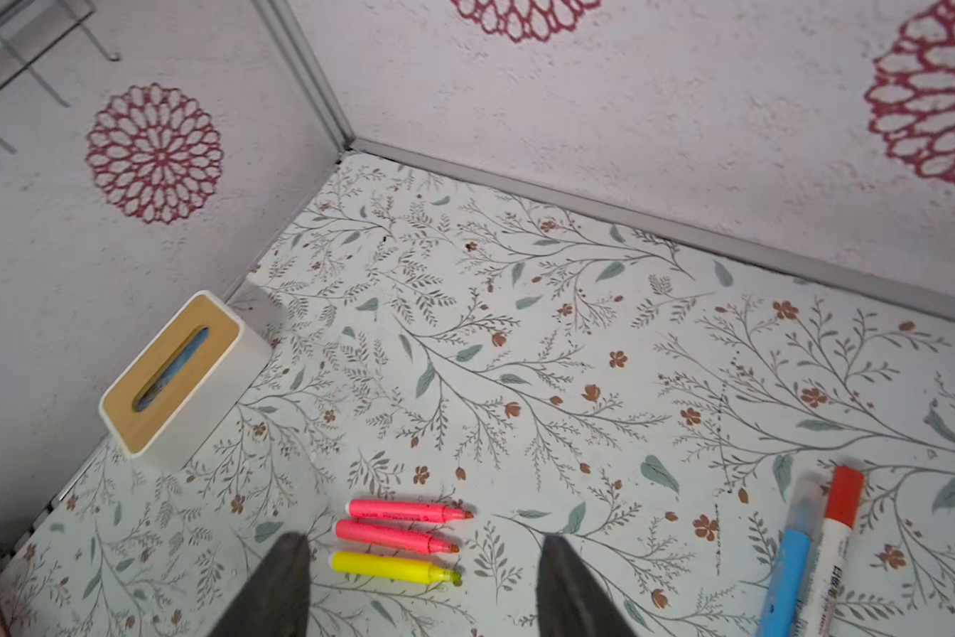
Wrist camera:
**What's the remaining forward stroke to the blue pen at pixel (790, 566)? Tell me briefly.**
It's 14.5 cm.

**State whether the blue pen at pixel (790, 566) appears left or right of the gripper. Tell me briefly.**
I'm going with right.

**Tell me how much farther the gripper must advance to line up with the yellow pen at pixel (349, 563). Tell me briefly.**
That'd be 21.4 cm.

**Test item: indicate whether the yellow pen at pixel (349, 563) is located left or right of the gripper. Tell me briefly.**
From what I can see, left.

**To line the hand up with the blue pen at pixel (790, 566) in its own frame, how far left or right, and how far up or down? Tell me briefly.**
Move 25.1 cm to the right and 21.5 cm down.

